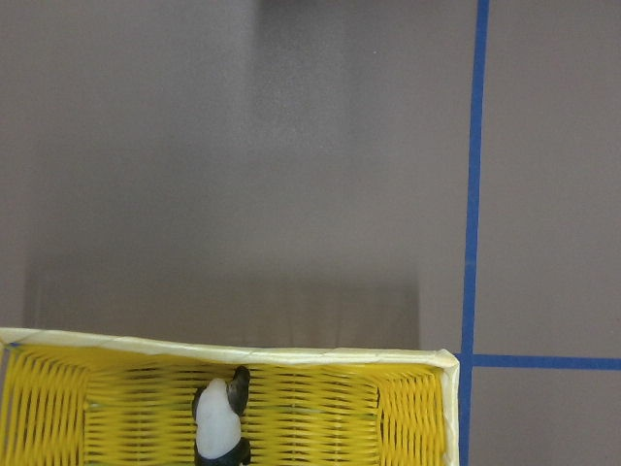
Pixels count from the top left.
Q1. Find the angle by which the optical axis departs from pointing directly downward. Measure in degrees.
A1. 6

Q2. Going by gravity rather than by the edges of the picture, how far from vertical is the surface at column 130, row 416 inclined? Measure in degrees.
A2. 87

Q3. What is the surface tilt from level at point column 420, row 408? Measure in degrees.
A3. 64

